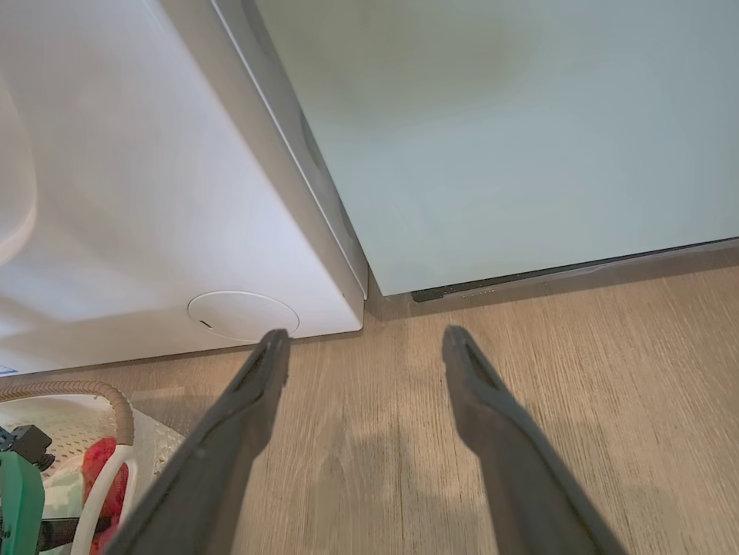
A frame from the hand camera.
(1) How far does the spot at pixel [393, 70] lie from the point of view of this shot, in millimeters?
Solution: 183 mm.
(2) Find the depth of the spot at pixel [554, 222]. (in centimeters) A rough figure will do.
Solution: 28 cm.
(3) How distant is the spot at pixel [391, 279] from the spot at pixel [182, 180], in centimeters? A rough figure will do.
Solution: 19 cm.
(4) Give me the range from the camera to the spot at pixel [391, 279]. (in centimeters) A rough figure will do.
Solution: 34 cm.
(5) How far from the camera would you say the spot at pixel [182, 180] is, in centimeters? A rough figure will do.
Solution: 23 cm.
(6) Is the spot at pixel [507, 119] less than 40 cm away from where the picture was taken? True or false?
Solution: True.
